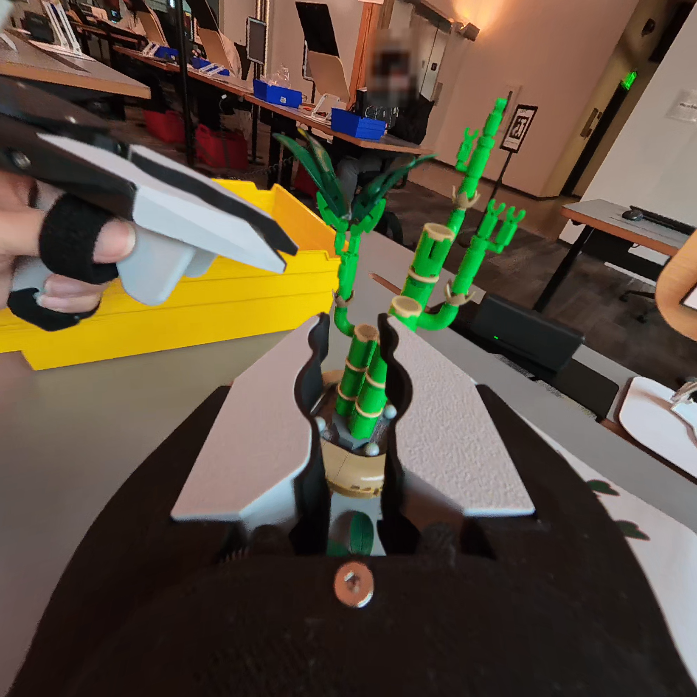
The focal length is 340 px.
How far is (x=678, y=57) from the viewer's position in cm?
288.2

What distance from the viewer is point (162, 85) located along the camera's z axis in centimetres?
351.7

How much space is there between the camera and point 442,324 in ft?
0.549

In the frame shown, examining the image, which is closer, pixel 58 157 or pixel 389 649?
pixel 389 649

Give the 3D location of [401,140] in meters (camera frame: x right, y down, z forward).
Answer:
(0.391, -1.463, 2.378)

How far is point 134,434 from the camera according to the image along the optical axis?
256 mm

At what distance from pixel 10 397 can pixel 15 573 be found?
0.443 ft

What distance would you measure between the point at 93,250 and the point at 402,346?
13.8cm

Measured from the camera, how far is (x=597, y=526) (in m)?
0.060

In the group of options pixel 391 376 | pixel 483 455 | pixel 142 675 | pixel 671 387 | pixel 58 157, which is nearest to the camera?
pixel 142 675

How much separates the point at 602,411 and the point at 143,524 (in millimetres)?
472

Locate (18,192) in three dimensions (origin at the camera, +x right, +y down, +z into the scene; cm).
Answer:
(-14.8, -7.1, 16.1)

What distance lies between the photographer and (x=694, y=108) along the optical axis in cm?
291.0

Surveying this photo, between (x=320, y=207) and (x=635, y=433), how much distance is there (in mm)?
417

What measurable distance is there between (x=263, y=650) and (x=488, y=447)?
0.180ft

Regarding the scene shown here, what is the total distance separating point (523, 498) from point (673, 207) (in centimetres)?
465.1

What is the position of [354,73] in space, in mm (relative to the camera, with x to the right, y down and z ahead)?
(76, -2429, 3002)

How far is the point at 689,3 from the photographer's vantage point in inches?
178.86

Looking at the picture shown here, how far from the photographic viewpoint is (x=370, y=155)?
2.158m

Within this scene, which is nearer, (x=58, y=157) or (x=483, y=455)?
(x=483, y=455)

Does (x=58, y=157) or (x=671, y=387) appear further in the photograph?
(x=671, y=387)

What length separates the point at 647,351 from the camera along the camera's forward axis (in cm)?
219.0

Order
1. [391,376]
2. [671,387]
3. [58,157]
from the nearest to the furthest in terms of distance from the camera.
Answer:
[391,376] → [58,157] → [671,387]
